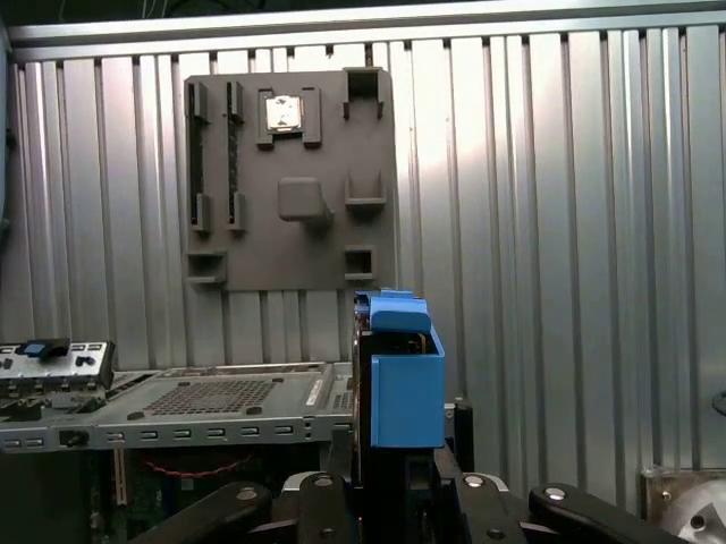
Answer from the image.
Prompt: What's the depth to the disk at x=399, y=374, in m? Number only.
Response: 0.116

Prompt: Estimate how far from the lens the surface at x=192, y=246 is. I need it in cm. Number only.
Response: 45.2

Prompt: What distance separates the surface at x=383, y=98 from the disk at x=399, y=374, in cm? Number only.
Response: 38.2

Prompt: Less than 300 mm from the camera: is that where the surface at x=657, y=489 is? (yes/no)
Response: no

